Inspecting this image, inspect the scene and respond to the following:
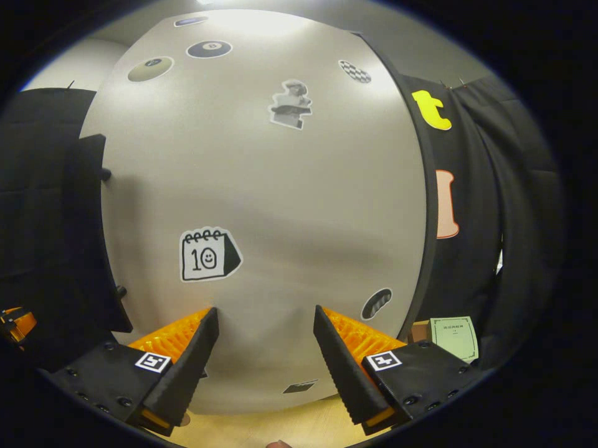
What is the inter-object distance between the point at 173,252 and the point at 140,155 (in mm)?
93

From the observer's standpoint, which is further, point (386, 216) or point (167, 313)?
point (386, 216)

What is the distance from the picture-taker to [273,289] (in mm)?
156

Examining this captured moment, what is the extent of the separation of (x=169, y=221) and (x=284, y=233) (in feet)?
0.294

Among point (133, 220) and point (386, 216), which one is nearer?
point (133, 220)

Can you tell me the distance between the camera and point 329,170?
156 millimetres

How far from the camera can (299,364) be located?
0.177m

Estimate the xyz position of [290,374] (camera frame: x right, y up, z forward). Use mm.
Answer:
(1, -206, 176)

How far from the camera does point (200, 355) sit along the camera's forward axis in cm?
8.3

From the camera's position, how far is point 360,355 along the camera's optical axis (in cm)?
7.8

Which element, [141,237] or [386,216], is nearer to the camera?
[141,237]

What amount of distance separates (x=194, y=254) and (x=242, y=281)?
0.046 m

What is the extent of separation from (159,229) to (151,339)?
0.298 feet

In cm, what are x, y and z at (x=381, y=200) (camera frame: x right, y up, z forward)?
(7.9, 2.5, 17.7)

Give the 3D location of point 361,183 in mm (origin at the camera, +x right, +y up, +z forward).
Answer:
(56, 40, 167)

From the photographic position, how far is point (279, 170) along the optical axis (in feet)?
0.474

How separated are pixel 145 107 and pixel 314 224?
188 mm

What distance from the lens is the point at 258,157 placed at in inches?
5.45

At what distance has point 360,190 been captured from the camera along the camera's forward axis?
0.550 feet

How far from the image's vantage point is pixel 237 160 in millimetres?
134

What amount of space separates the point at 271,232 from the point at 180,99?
150mm
